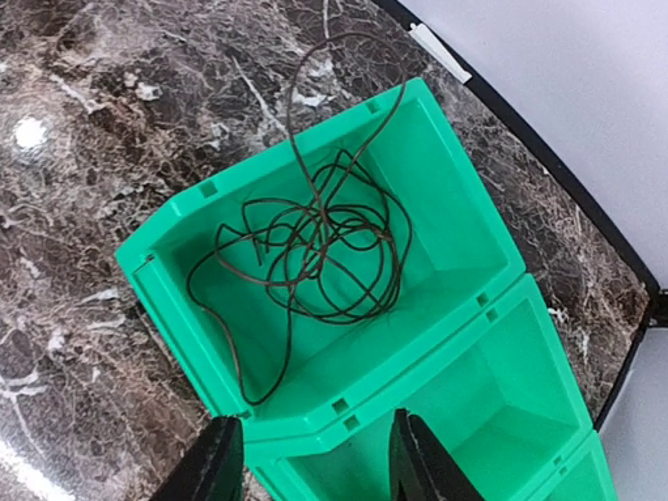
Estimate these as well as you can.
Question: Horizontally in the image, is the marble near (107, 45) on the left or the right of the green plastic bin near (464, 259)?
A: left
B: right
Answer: A

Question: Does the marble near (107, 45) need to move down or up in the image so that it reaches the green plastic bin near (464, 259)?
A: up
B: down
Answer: B

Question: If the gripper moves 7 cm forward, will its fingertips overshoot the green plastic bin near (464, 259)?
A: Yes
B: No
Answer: B

